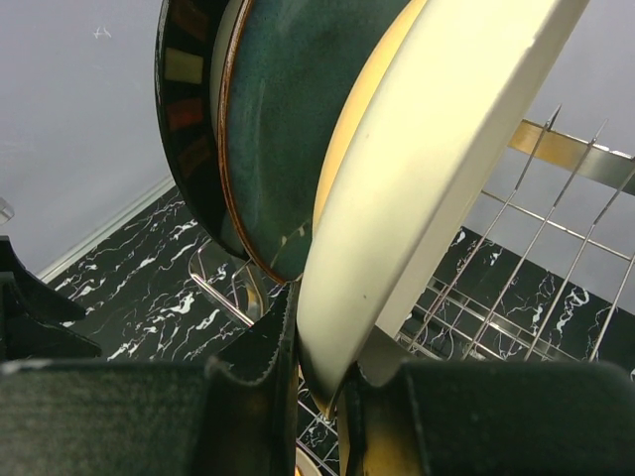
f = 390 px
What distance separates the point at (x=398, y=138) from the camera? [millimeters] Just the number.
71
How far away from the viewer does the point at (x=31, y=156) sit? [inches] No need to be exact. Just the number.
25
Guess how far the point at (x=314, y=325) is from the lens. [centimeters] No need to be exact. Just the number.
9
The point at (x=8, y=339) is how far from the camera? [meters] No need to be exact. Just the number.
0.33
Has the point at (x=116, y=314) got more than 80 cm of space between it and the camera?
no
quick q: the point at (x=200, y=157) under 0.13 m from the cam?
no
